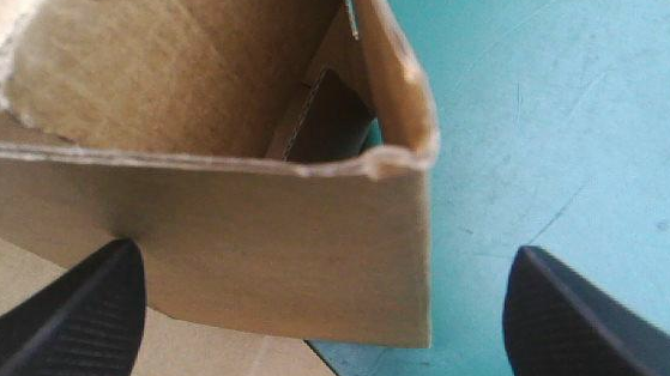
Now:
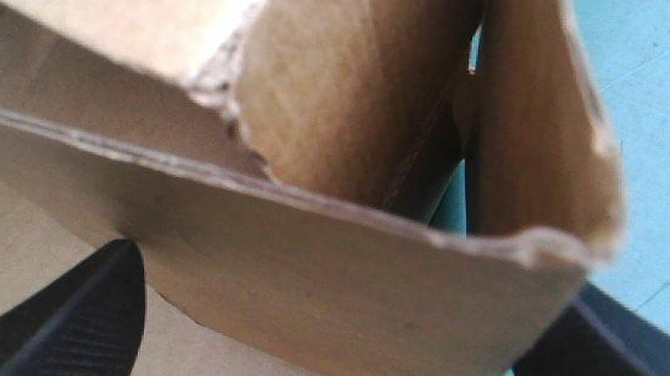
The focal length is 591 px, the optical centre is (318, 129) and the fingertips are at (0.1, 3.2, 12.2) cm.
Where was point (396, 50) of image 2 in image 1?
[229, 30]
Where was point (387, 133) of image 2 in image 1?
[244, 103]
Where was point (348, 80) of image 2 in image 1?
[167, 63]
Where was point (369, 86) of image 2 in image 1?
[201, 65]
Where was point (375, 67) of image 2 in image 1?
[204, 47]
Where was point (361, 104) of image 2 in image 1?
[194, 82]
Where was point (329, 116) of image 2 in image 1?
[150, 96]
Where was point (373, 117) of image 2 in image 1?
[216, 91]
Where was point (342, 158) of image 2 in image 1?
[181, 131]
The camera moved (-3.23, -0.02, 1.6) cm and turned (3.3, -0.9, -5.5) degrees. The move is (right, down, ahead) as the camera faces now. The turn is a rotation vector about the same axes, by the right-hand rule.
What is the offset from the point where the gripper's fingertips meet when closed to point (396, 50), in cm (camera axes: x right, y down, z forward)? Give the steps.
In image 1: (229, 30)
Lens distortion: small
Corrected for the turn = (229, 30) rotated by (-3.3, 0.9, 5.5) degrees = (247, 57)
Parallax in x = 247 - 396 = -149 px
Pixels from centre = 247 - 318 = -71 px
Depth = (focal length * move right - pixels from centre * move ahead) / parallax = (591 * (-3.23) - (-71) * 1.6) / (-149) = (-1908.93 - (-113.6)) / (-149) = -1795.33 / (-149) = 12.0 cm
Right of the camera = (x - centre x) * depth / focal length = (396 - 318) * 12.0 / 591 = 1.6 cm
Down from the camera = (y - centre y) * depth / focal length = (50 - 129) * 12.0 / 591 = -1.6 cm
From the fingertips = (right, down, depth) - fingertips = (1.6, -1.6, 12.0) - (0.1, 3.2, 12.2) = (1.5, -4.8, -0.2) cm
Between the fingers? no
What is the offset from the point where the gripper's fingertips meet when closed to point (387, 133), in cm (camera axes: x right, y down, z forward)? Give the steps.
In image 1: (244, 103)
Lens distortion: small
Corrected for the turn = (244, 103) rotated by (-3.3, 0.9, 5.5) degrees = (255, 131)
Parallax in x = 255 - 387 = -132 px
Pixels from centre = 255 - 318 = -63 px
Depth = (focal length * move right - pixels from centre * move ahead) / parallax = (591 * (-3.23) - (-63) * 1.6) / (-132) = (-1908.93 - (-100.8)) / (-132) = -1808.13 / (-132) = 13.7 cm
Right of the camera = (x - centre x) * depth / focal length = (387 - 318) * 13.7 / 591 = 1.6 cm
Down from the camera = (y - centre y) * depth / focal length = (133 - 129) * 13.7 / 591 = 0.1 cm
From the fingertips = (right, down, depth) - fingertips = (1.6, 0.1, 13.7) - (0.1, 3.2, 12.2) = (1.5, -3.1, 1.5) cm
Between the fingers? no
